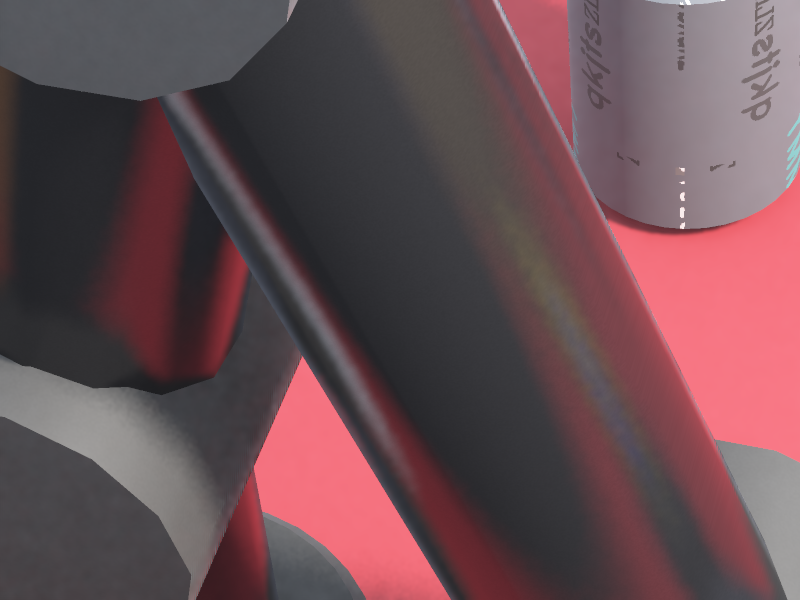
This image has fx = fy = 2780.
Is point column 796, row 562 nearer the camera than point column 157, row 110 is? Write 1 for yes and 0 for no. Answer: 0
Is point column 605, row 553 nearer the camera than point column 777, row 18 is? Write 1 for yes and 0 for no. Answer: 1
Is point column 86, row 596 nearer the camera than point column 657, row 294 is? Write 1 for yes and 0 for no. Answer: 1
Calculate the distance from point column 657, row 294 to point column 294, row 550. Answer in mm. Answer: 168 millimeters.
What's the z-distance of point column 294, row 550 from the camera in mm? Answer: 793 millimeters.
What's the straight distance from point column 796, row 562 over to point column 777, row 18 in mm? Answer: 228 millimeters.
